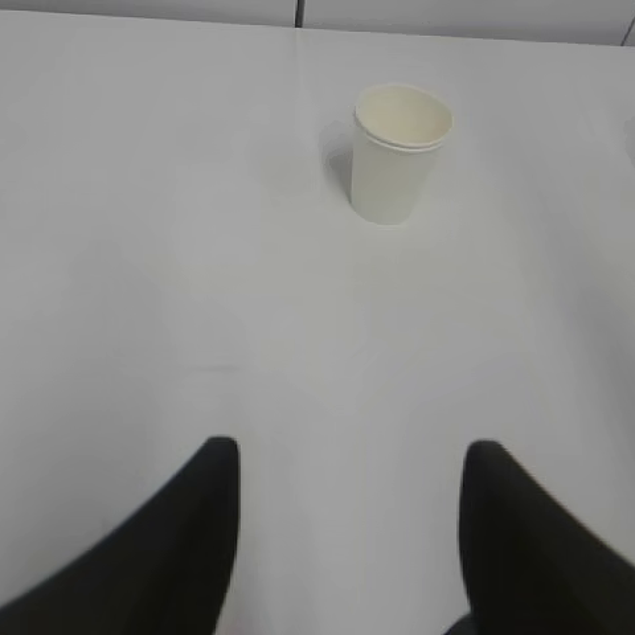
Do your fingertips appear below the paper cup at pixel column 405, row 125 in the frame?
yes
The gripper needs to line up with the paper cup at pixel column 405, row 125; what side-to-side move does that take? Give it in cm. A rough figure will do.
right by 4 centimetres
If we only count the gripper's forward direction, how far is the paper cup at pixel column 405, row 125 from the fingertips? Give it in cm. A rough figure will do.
40 centimetres
